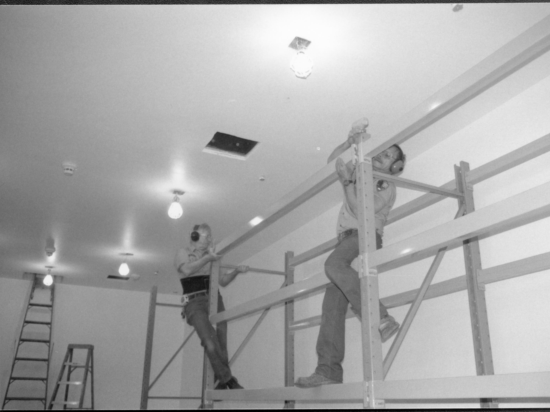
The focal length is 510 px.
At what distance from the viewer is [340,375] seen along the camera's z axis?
2.61 m

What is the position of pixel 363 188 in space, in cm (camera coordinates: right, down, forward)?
(42, -8, 241)

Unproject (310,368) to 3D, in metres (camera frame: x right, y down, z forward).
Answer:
(0.36, 1.65, 5.22)

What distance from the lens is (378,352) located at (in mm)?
2164

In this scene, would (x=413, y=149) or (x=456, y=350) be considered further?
(x=413, y=149)

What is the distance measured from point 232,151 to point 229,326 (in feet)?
12.5

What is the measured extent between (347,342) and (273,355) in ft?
5.01

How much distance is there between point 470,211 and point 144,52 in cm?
228

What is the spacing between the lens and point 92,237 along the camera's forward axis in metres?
6.94

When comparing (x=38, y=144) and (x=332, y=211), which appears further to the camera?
(x=332, y=211)

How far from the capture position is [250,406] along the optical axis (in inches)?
236

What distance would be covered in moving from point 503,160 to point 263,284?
402 cm

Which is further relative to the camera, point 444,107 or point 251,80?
point 251,80

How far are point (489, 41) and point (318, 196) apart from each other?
2404mm

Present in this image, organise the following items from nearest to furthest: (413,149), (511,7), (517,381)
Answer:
(517,381) → (511,7) → (413,149)

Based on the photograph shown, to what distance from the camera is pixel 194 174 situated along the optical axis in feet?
16.1

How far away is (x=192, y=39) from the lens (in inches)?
121

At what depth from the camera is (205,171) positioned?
484cm

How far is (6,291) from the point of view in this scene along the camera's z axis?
9.47m

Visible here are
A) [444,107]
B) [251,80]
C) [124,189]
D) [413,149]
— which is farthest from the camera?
[124,189]

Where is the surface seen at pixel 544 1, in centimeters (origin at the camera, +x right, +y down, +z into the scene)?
(138, -105, 264)

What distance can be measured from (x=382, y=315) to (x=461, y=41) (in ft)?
5.67

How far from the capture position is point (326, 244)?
179 inches
